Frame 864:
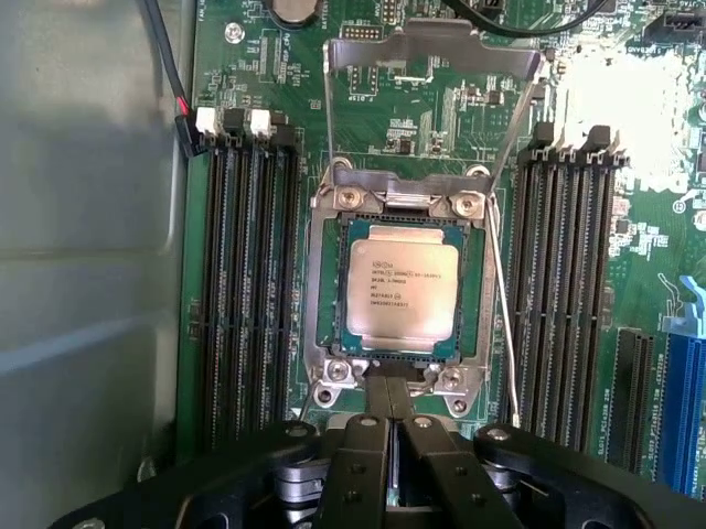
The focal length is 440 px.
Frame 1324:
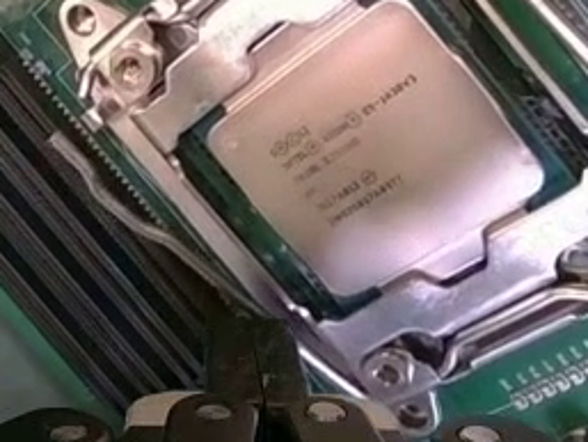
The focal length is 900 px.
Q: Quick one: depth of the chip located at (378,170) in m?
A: About 0.147 metres from the camera.
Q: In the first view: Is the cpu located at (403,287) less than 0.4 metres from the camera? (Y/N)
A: Y
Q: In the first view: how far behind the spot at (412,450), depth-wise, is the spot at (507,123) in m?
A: Approximately 0.077 metres.
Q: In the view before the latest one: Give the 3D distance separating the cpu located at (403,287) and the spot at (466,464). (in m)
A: That's roughly 0.091 metres.
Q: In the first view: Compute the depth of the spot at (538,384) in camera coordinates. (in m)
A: Depth: 0.177 metres.
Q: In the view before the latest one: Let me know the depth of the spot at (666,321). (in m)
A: Estimated at 0.177 metres.
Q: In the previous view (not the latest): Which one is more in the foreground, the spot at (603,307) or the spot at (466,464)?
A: The spot at (466,464) is in front.
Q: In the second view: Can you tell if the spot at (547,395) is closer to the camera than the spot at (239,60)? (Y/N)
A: N
